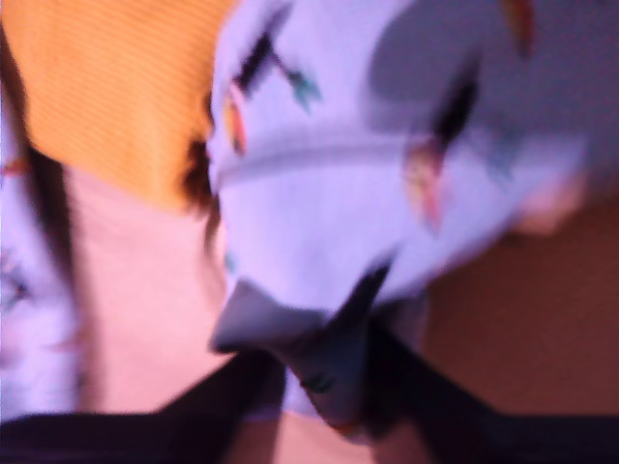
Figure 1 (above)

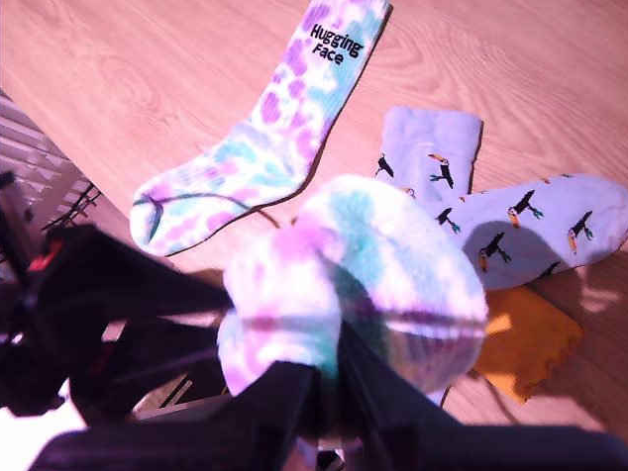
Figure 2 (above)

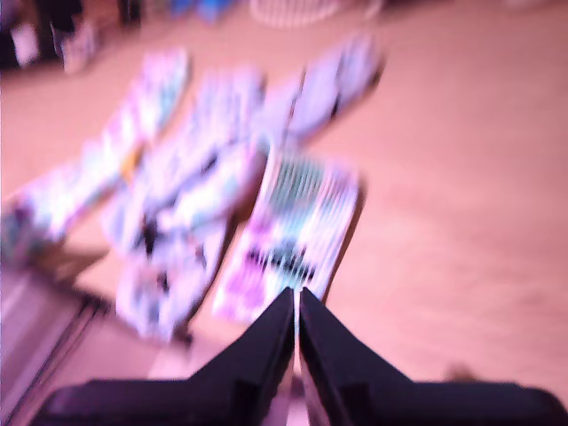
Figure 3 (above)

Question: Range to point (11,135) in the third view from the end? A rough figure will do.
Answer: 13 cm.

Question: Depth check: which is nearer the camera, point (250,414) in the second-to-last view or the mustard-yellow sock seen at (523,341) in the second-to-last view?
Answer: Point (250,414) in the second-to-last view.

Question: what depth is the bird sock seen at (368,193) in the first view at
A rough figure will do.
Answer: 9 cm.

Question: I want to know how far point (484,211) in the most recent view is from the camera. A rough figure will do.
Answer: 27 cm.

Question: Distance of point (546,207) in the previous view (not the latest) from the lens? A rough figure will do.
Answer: 32 cm.

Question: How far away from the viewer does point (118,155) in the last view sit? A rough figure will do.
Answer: 44 cm.

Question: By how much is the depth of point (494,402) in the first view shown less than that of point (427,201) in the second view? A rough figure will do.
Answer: 23 cm.

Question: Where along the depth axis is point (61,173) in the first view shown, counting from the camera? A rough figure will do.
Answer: 14 cm.

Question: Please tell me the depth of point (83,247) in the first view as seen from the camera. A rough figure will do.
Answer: 15 cm.

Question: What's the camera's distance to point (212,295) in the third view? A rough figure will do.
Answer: 31 cm.

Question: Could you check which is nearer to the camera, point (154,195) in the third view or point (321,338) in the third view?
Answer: Point (321,338) in the third view.

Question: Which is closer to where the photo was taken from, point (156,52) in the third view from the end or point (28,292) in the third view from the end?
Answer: Point (156,52) in the third view from the end.

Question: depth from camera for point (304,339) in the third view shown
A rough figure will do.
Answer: 11 cm.

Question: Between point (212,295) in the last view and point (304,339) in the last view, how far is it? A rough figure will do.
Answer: 21 cm.

